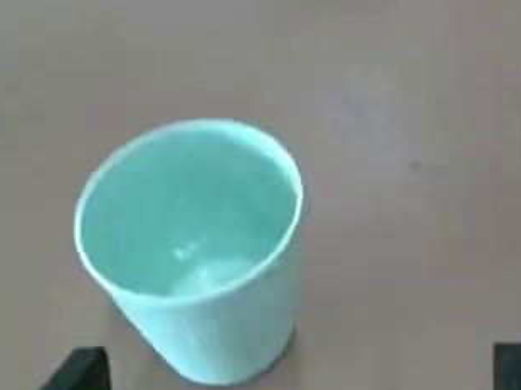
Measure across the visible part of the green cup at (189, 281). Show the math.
Physical span ≈ 9.8 cm
Opposite edges: (189, 121), (189, 379)
Apparent span = 379 - 121 = 258 px
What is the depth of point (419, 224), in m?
0.31
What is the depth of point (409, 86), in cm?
38.2
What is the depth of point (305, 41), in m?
0.42
